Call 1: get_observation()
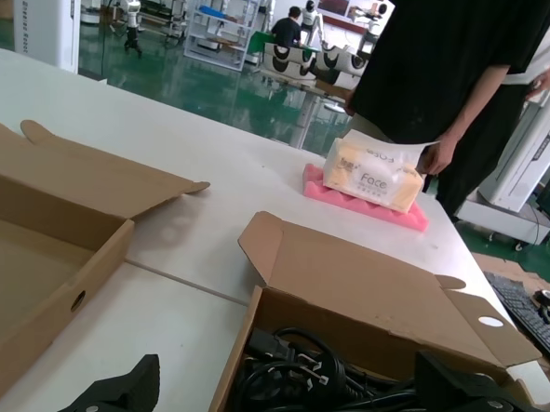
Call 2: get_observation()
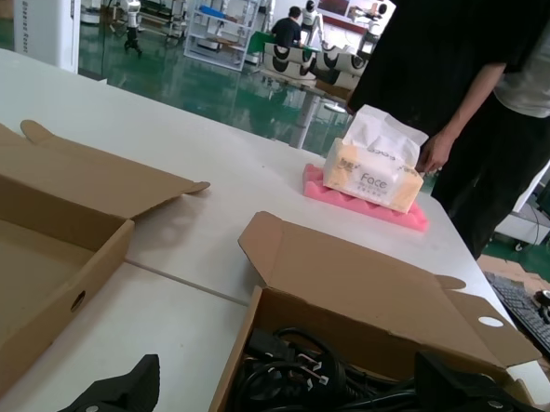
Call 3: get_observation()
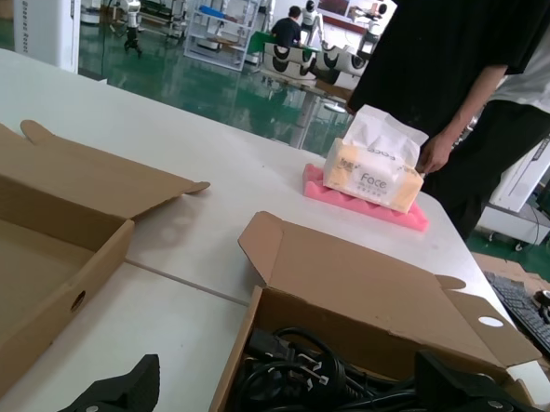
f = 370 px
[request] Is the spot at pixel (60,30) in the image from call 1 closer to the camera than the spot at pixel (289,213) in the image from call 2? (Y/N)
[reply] N.
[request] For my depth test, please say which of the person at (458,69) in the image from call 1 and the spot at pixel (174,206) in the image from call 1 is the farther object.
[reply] person at (458,69) in the image from call 1
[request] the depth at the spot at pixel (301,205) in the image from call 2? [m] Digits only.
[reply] 0.623
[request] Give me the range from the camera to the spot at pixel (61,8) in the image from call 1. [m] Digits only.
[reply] 2.368
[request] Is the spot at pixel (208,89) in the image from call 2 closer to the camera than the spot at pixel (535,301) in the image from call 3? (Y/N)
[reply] N.
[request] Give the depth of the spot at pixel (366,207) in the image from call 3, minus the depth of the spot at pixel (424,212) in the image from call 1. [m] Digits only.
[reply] -0.100
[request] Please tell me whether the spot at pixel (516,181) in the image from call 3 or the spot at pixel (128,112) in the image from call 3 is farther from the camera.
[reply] spot at pixel (516,181) in the image from call 3
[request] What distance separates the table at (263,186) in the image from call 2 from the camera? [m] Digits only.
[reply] 0.651
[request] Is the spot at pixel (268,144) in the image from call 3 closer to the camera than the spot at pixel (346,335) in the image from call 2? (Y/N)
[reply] N.
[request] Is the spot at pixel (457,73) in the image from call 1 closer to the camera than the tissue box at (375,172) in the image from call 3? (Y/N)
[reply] N.
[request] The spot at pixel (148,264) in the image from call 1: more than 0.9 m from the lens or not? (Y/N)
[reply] N.
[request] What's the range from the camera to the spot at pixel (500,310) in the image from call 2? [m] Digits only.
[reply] 0.463
